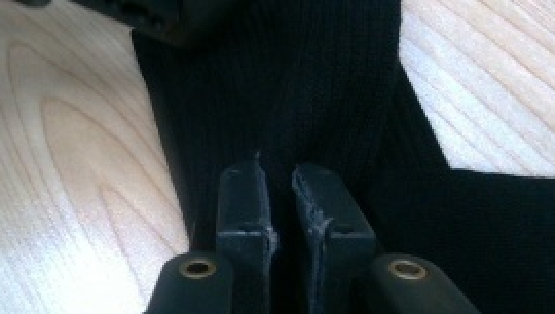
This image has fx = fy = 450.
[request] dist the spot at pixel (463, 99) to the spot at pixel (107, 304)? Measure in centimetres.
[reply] 11.6 centimetres
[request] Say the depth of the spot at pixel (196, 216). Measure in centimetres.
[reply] 10.2 centimetres
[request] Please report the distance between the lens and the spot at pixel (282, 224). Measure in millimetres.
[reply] 95 millimetres
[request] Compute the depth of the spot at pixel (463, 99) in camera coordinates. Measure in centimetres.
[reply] 13.5 centimetres
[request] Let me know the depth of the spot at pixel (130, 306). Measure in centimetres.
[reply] 11.5 centimetres
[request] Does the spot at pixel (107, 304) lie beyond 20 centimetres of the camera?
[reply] no
